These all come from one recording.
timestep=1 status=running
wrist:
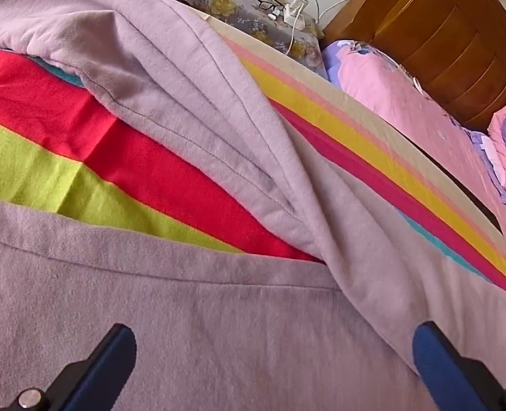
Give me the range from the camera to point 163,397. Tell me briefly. Maybe 14 cm.
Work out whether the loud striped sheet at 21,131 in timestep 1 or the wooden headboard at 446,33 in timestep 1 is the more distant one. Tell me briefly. The wooden headboard, by depth.
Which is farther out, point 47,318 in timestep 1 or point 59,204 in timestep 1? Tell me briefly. I think point 59,204 in timestep 1.
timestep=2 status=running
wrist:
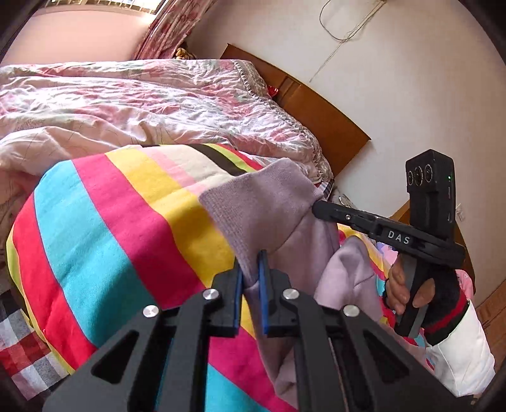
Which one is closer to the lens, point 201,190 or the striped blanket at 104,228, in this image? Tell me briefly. The striped blanket at 104,228 is closer to the camera.
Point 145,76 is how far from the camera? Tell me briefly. Somewhere near 75 cm.
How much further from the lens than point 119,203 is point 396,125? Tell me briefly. By about 97 cm.
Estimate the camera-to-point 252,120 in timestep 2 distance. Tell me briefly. Close to 112 cm.
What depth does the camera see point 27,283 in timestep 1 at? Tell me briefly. That's 13 cm.
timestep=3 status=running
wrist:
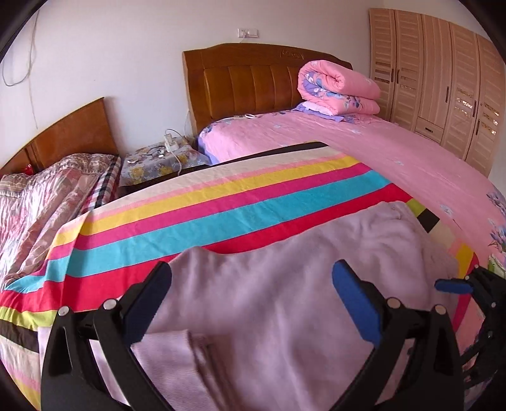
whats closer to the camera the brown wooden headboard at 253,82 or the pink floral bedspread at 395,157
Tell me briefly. The pink floral bedspread sits closer.
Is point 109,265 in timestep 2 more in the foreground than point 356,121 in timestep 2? yep
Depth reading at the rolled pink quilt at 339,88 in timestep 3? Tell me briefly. The depth is 106 cm.
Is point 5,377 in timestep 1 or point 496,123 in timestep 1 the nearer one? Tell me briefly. Point 5,377 in timestep 1 is closer.
